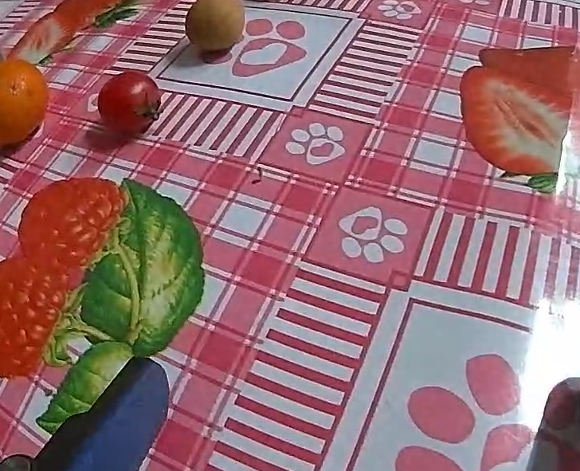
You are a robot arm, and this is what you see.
Input: Which is further into the scene, the point at column 405, row 142 or the point at column 383, row 449?
Output: the point at column 405, row 142
Input: Need depth of the point at column 122, row 398 from the camera.
Output: 95 millimetres
Input: What's the camera's distance to the point at column 413, row 359?
Output: 114 millimetres
Input: Estimate how far from the lens the point at column 64, row 41 is.
Output: 233 millimetres
Input: Quick one: depth of the point at column 264, row 197?
Output: 150 millimetres
Input: Estimate, in the real 3D scene, the distance from the point at column 383, row 449 to the point at column 64, row 41.
Output: 247 millimetres
